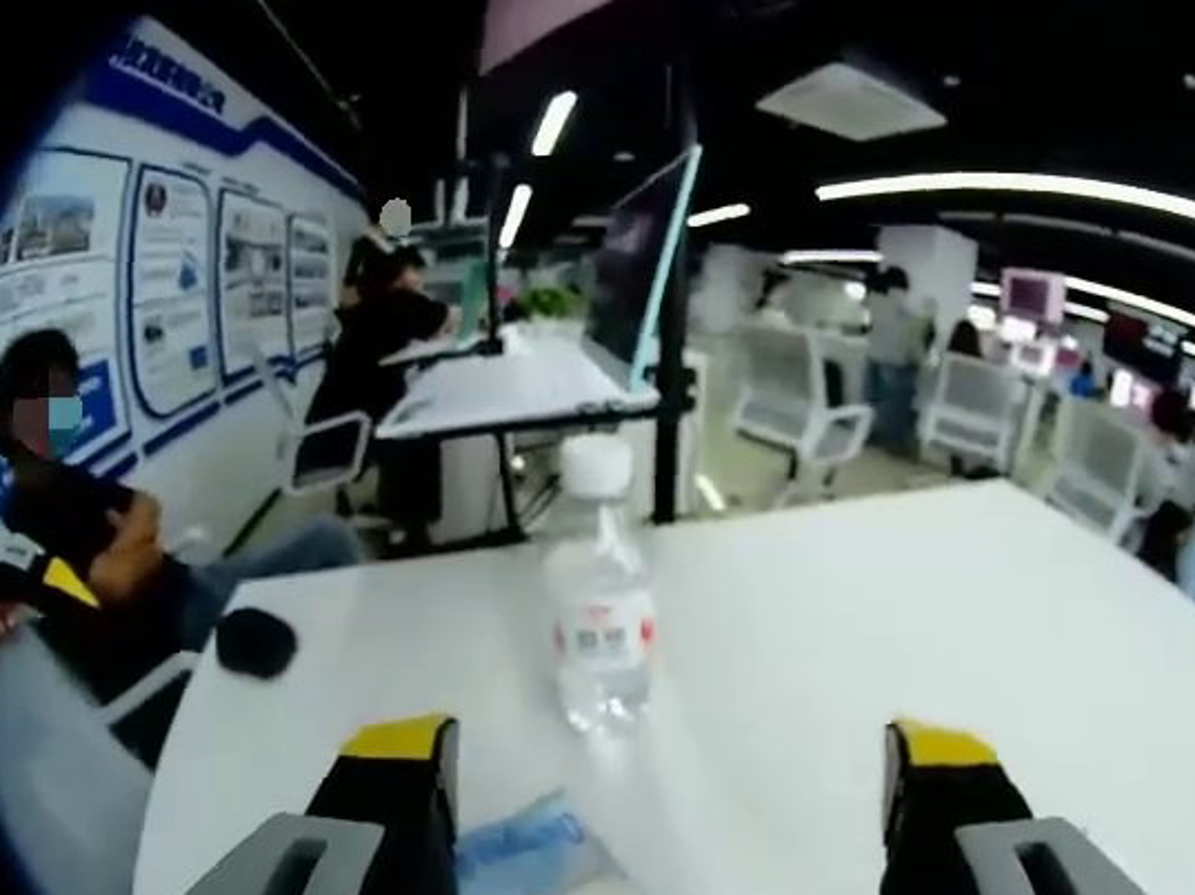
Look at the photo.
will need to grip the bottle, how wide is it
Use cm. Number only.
5.0
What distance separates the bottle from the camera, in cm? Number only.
21.8
